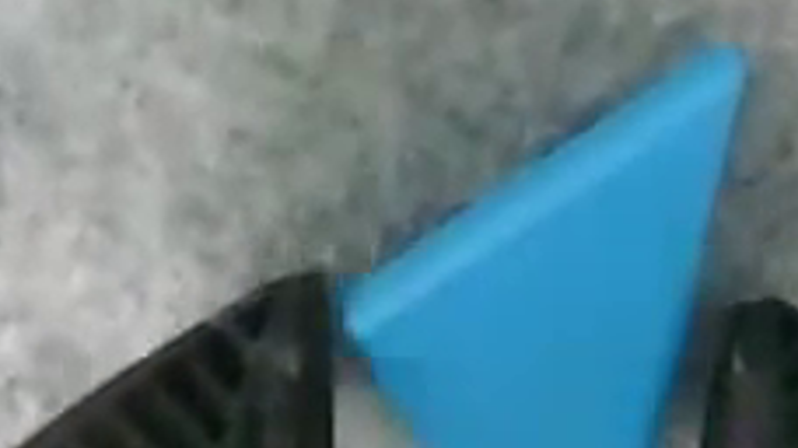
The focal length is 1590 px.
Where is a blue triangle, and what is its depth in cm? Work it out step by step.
Pixel: (547, 288)
Endpoints: (341, 293), (679, 366)
Size in the image = sqrt((679 - 341)**2 + (366 - 293)**2) = 346 px
Real size ~ 2.6 cm
Depth = focal length * real size / size in the image = 1590 * 2.6 / 346 = 11.9 cm
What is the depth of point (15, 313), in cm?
12.3
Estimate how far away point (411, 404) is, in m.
0.117
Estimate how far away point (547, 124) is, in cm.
12.0
